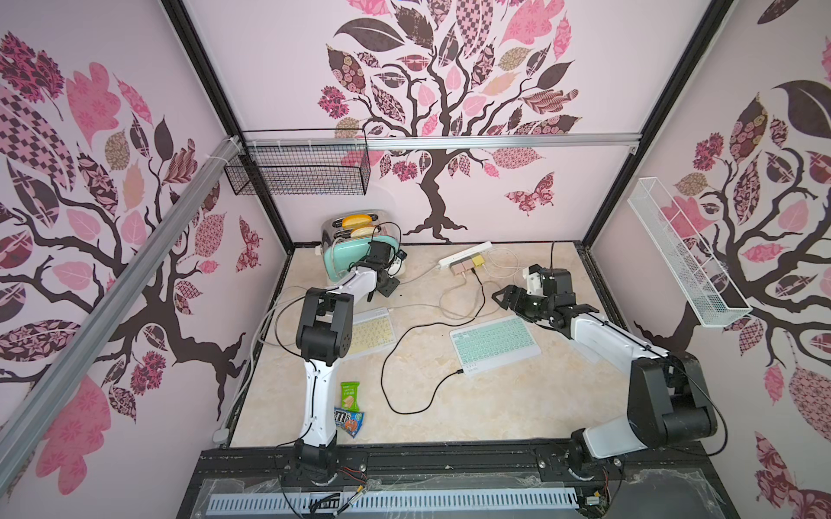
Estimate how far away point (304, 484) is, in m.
0.727
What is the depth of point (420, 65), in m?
0.805
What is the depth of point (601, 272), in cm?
120.2
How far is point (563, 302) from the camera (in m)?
0.712
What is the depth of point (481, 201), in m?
1.141
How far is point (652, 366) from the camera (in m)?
0.455
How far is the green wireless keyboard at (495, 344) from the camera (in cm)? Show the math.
Real size ≈ 14.5 cm
Endpoints: (489, 321), (501, 366)
Apparent size = √((501 - 489)² + (366 - 321)²) = 47 px
Focal length ≈ 310 px
Distance from the camera = focal length · real size / apparent size = 310 · 14.5 / 47 = 95.6 cm
